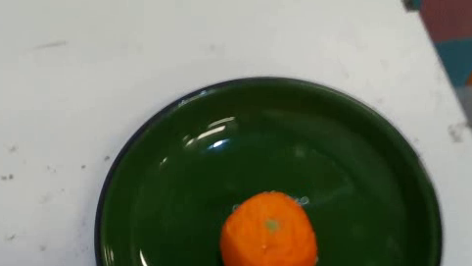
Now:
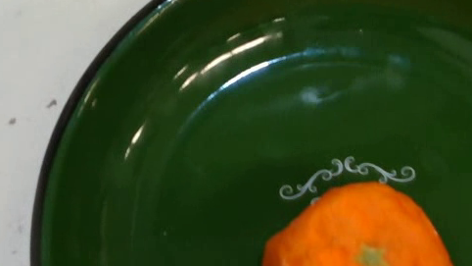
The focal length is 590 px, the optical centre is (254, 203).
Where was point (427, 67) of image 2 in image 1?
[314, 145]
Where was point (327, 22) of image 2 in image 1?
[261, 120]
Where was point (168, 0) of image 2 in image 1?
[177, 105]
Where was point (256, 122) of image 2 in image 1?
[220, 170]
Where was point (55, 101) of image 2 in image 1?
[108, 157]
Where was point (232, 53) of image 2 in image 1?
[209, 134]
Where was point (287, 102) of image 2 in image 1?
[238, 161]
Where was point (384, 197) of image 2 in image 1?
[279, 198]
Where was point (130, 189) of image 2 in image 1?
[149, 202]
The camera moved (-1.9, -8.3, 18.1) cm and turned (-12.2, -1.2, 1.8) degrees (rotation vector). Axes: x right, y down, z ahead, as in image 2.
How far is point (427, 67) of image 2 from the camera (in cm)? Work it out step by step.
Match in image 1: (314, 145)
Lens distortion: small
Corrected for the turn = (314, 145) rotated by (12.2, 1.2, -1.8) degrees = (326, 11)
Shift in x = 326 − 427 = -101 px
Pixels from centre = 326 − 254 = 72 px
Depth = (focal length × move right − pixels from centre × move ahead) ÷ shift = (590 × (-1.9) − 72 × 18.1) ÷ (-101) = (-1121 − 1303.2) ÷ (-101) = -2424.2 ÷ (-101) = 24.0 cm
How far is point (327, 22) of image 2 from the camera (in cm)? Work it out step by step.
Match in image 1: (261, 120)
Lens distortion: small
Corrected for the turn = (261, 120) rotated by (12.2, 1.2, -1.8) degrees = (269, -15)
Shift in x = 269 − 327 = -58 px
Pixels from centre = 269 − 254 = 15 px
Depth = (focal length × move right − pixels from centre × move ahead) ÷ shift = (590 × (-1.9) − 15 × 18.1) ÷ (-58) = (-1121 − 271.5) ÷ (-58) = -1392.5 ÷ (-58) = 24.0 cm
